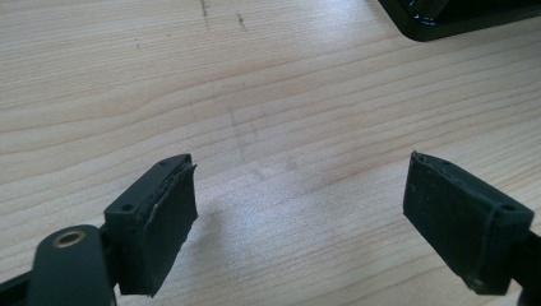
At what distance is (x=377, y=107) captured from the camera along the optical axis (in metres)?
0.148

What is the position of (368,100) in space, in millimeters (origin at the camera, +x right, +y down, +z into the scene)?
(54, -28, 150)

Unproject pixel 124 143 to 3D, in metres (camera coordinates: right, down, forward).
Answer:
(-0.070, -0.004, 0.132)

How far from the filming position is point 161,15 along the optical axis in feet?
0.561

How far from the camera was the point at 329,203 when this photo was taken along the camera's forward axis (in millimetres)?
124

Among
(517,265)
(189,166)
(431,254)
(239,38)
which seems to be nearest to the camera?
(517,265)

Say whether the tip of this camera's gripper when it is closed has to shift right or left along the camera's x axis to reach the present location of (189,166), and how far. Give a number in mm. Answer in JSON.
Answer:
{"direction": "left", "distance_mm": 36}

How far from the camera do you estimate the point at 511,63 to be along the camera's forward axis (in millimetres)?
167

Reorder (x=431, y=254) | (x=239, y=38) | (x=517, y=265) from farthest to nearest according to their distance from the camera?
(x=239, y=38) → (x=431, y=254) → (x=517, y=265)

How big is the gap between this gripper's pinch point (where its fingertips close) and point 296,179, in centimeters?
1.7

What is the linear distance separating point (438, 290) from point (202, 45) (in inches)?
6.61

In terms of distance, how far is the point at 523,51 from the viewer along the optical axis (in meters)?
0.172

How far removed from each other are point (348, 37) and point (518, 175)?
4.54 inches

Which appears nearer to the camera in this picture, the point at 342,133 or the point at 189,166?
the point at 189,166

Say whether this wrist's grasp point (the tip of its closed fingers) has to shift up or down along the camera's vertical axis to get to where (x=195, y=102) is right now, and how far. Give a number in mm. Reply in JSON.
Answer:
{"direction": "up", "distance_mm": 33}

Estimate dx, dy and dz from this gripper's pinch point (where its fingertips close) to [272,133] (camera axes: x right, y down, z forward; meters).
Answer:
(-0.009, -0.016, 0.026)

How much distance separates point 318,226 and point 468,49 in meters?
0.150

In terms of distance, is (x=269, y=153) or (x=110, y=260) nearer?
(x=110, y=260)

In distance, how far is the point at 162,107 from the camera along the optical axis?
0.466ft

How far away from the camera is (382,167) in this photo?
13.3cm

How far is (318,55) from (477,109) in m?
0.093

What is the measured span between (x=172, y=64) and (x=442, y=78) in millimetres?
154

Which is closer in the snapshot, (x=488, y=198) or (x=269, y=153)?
(x=488, y=198)

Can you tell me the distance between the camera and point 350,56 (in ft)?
0.534

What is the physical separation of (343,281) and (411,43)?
14.5 cm

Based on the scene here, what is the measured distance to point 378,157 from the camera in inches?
5.31

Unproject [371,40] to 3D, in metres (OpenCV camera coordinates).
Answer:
(0.063, -0.069, 0.170)
